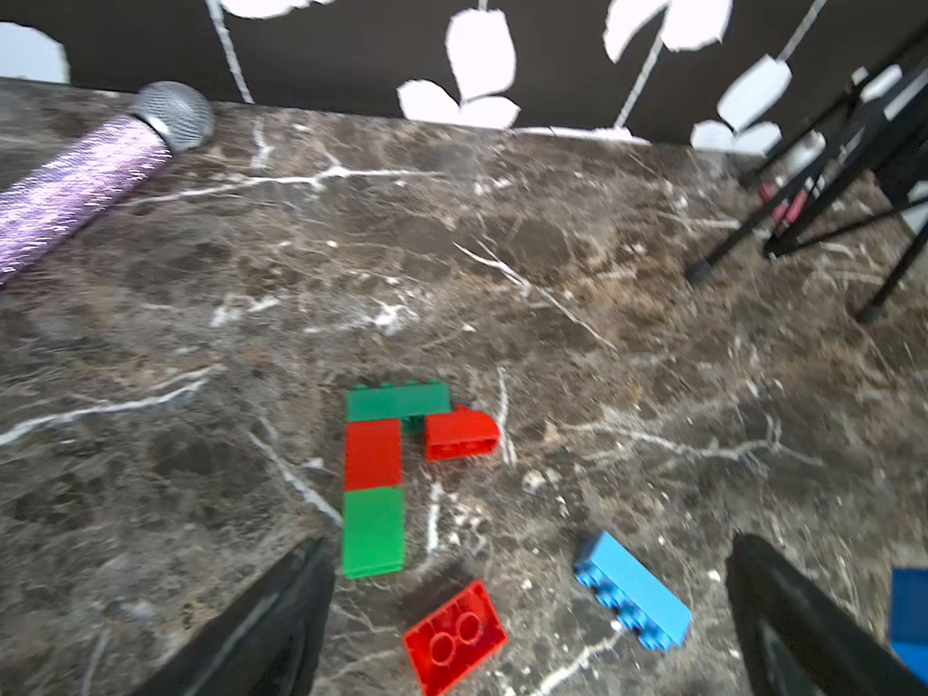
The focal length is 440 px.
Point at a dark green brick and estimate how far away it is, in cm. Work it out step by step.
Location: (397, 399)
Opposite edges: (347, 406), (450, 399)
Apparent span = sqrt((450 - 347)**2 + (406 - 399)**2) = 103 px
Physical span ~ 6.4 cm
Distance = focal length * physical span / apparent span = 440 * 6.4 / 103 = 27.3 cm
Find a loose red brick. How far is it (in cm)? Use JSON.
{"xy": [456, 639], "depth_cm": 23.7}
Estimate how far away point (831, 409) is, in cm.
40.9
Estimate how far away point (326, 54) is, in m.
0.453
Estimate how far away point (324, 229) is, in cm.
38.4
